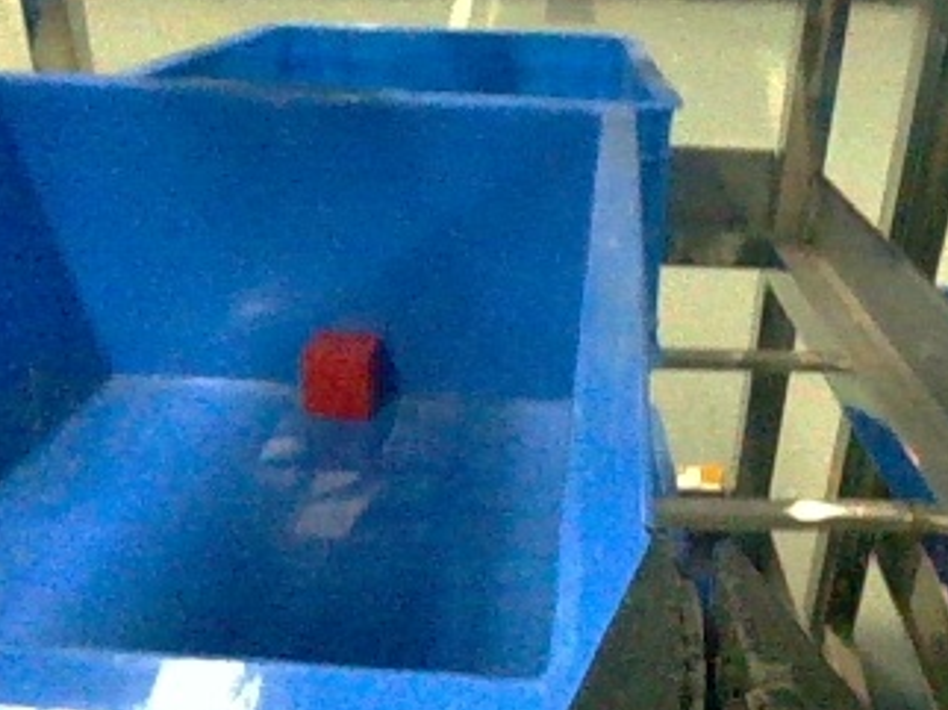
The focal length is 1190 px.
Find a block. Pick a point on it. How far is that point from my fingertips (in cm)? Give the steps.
Where the fingertips would meet: pixel (694, 583), depth ~ 10.1 cm
Block: pixel (345, 369), depth ~ 62.6 cm
Ahead = object depth - fingertip depth = 62.6 - 10.1 = 52.5 cm
Right of the fingertips ~ -13.8 cm
Down from the fingertips ~ 0.6 cm
Straight-line distance = sqrt(ahead**2 + right**2 + down**2) = sqrt(52.5**2 + (-13.8)**2 + 0.6**2) = 54.3 cm
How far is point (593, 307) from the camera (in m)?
0.333
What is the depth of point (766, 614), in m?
0.087
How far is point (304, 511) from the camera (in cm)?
55.2
